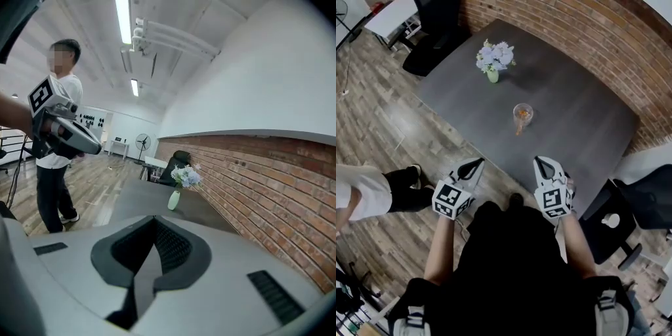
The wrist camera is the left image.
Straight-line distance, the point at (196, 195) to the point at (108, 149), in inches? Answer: roughly 186.4 in
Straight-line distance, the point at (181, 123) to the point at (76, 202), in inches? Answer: roughly 91.9 in
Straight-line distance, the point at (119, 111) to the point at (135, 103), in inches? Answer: roughly 32.5 in
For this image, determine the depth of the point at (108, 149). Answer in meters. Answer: roughly 4.288 m
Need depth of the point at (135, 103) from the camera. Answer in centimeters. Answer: roughly 405.0 cm
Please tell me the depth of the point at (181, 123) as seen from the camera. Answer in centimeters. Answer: roughly 191.2 cm
